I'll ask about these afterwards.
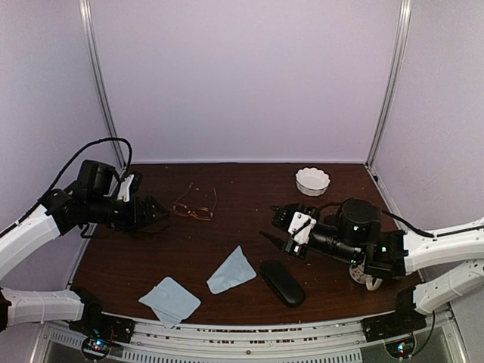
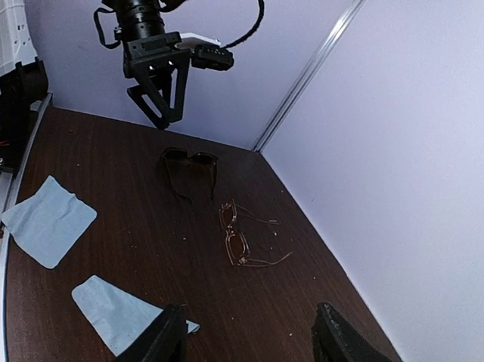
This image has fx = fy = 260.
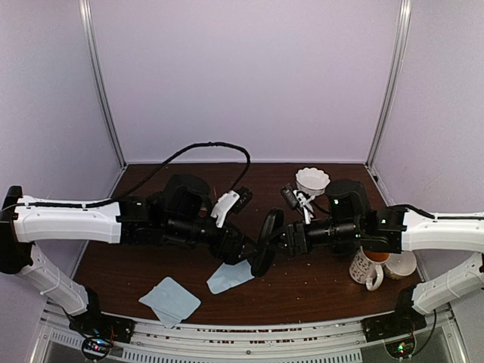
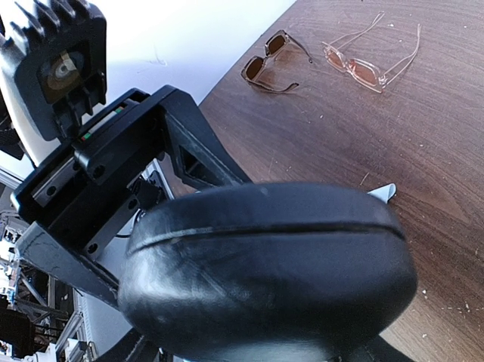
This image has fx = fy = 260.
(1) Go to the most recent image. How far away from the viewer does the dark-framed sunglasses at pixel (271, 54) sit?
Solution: 0.521 m
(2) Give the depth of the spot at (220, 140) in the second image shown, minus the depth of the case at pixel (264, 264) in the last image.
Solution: 0.853 m
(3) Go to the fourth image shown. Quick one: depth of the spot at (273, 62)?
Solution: 0.523 m
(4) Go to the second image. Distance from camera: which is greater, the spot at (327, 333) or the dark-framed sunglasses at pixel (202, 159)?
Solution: the dark-framed sunglasses at pixel (202, 159)
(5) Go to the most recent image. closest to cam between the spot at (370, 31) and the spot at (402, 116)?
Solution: the spot at (402, 116)
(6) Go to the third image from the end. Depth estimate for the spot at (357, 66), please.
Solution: 0.697 m
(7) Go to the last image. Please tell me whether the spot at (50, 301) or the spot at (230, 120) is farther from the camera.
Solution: the spot at (50, 301)
